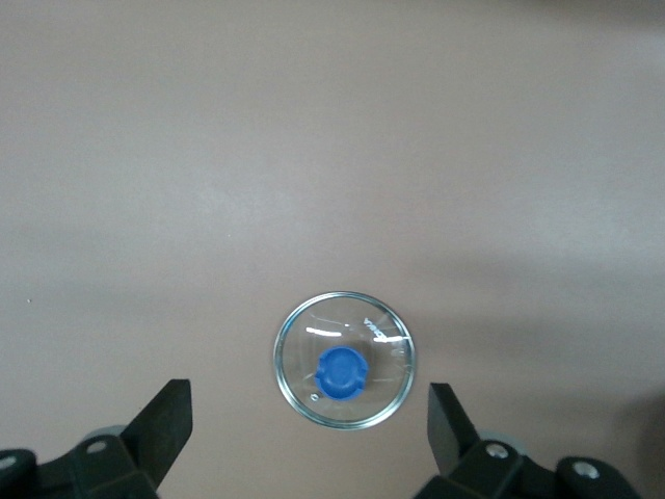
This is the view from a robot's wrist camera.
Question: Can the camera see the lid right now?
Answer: yep

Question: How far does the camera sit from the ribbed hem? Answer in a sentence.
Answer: The camera can't see the ribbed hem from here.

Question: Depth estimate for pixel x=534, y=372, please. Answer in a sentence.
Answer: I'd say 47.7 cm.

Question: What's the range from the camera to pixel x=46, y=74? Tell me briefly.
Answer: Close to 51.4 cm.

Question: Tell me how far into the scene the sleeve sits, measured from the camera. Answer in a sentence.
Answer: No sleeve in view, so I can't say.

